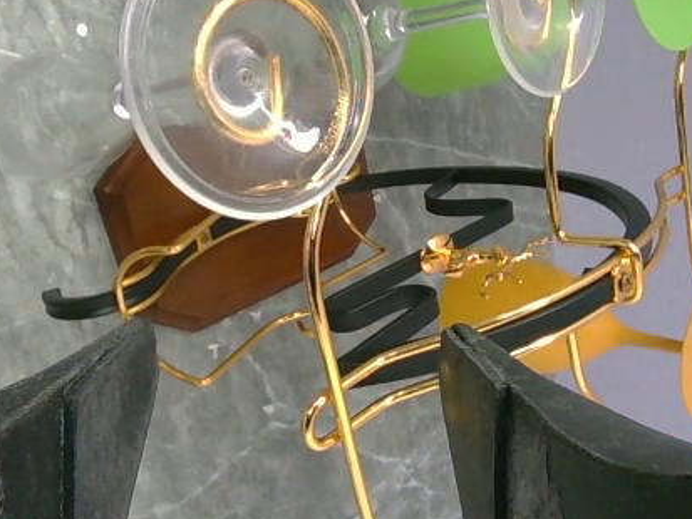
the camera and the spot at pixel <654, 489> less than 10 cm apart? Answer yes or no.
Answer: Yes.
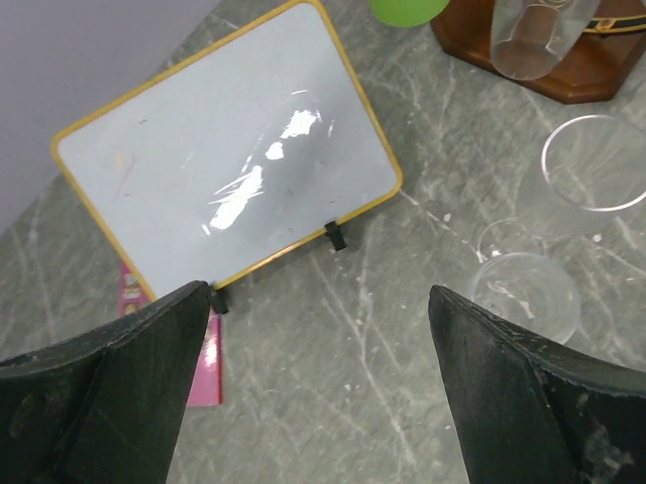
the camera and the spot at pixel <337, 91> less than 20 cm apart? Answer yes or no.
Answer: No.
